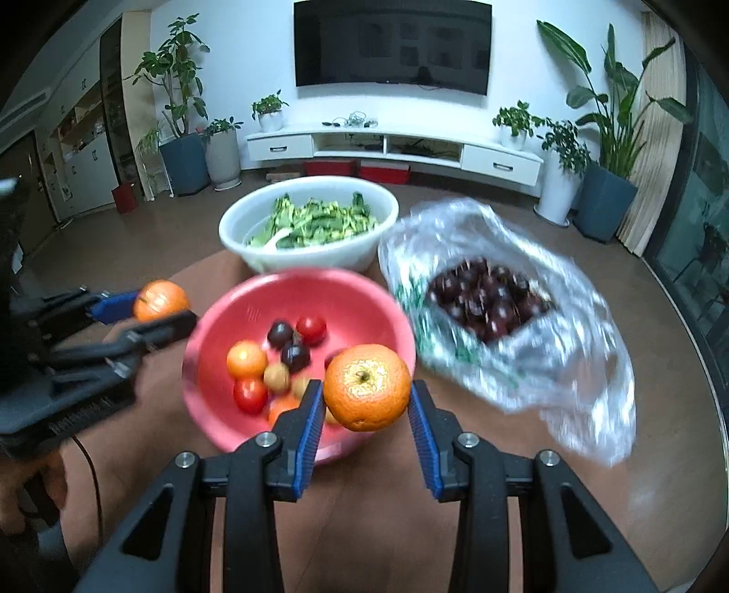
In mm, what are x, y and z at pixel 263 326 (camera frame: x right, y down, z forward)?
(-108, 10, 281)

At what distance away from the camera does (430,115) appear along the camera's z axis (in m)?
1.544

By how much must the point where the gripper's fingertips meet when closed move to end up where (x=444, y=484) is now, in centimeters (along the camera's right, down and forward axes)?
(2.1, 1.0, -6.4)

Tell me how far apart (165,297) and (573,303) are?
329 millimetres

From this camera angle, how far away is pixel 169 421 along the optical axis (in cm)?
21.5

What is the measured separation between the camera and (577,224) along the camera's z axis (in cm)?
153.2

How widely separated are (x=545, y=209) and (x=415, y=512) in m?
2.064

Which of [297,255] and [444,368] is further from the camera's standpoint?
[297,255]

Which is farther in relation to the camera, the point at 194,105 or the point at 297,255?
the point at 194,105

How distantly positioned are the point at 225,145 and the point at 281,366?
2.136 metres

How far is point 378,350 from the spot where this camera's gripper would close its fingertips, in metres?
0.027

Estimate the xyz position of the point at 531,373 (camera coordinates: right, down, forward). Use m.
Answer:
(0.138, 0.047, 0.199)

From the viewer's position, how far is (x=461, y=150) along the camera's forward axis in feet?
4.695

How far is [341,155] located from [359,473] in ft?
6.366

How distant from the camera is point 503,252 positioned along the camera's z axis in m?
0.285

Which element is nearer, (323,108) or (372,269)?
(372,269)

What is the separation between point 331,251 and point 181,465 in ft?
0.778

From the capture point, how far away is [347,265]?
1.033 ft

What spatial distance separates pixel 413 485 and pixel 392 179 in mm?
1954

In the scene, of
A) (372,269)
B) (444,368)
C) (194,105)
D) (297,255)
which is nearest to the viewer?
(444,368)

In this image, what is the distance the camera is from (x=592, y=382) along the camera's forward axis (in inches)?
6.47

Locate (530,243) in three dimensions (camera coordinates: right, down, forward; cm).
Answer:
(16.4, -7.3, 23.6)

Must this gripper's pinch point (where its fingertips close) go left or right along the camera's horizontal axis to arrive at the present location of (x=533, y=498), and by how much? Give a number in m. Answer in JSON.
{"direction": "right", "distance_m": 0.047}

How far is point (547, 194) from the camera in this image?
1.494 meters

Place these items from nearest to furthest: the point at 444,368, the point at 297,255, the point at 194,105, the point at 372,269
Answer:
1. the point at 444,368
2. the point at 297,255
3. the point at 372,269
4. the point at 194,105

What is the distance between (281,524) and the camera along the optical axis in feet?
0.537

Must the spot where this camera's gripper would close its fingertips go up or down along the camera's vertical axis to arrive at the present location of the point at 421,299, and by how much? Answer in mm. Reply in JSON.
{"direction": "up", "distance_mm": 52}
